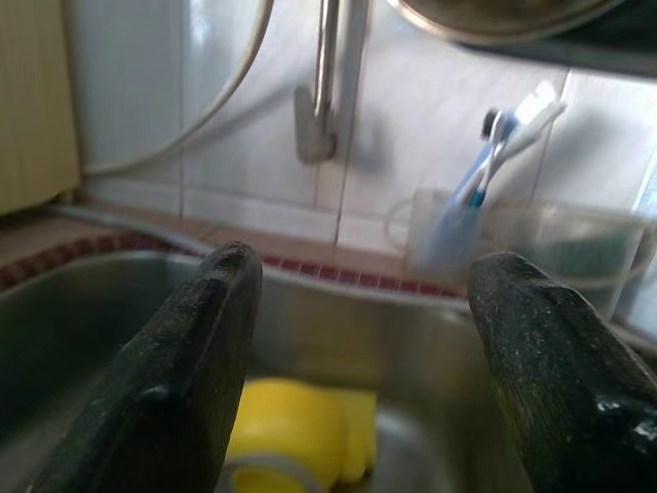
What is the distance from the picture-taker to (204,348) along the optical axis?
0.062 m

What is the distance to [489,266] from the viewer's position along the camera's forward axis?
0.306ft

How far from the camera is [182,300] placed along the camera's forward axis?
0.071 metres

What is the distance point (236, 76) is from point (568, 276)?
0.337m

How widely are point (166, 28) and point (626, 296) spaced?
51.0 cm

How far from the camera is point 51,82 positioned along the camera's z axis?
41.7 centimetres

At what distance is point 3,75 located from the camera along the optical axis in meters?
0.361

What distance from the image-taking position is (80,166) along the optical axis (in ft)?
1.621

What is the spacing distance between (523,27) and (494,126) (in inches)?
3.39

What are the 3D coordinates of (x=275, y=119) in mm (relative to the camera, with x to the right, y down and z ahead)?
(-56, -126, 440)

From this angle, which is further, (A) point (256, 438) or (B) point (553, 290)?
(A) point (256, 438)

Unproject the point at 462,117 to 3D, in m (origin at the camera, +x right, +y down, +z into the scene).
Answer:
(0.131, -0.119, 0.406)

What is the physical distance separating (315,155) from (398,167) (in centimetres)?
10.3

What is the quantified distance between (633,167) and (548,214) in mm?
145

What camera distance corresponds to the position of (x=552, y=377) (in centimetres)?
6.4

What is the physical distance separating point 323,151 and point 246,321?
30.6 cm

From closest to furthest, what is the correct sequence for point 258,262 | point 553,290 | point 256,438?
point 553,290
point 258,262
point 256,438

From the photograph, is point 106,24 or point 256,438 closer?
point 256,438

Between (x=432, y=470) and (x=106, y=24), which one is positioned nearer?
(x=432, y=470)

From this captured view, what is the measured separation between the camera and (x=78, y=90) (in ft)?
1.536

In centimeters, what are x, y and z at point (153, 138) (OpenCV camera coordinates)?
(-20.0, -11.4, 47.1)

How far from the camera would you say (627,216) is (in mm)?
347

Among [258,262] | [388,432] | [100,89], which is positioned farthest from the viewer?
[100,89]
